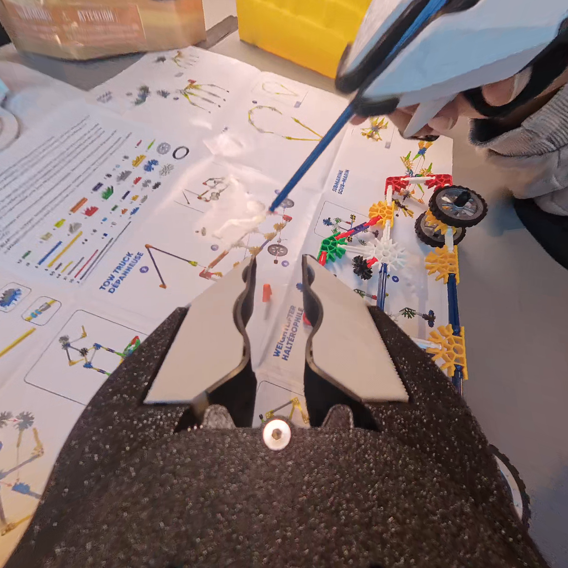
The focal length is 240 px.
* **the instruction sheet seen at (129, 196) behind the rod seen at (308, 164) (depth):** 109 millimeters
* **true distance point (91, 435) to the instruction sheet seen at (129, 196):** 225 millimeters
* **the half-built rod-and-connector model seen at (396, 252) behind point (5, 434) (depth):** 75 millimeters
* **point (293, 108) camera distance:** 313 millimeters
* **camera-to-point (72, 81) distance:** 275 millimeters
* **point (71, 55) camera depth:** 286 millimeters
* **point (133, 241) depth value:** 203 millimeters
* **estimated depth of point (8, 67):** 267 millimeters
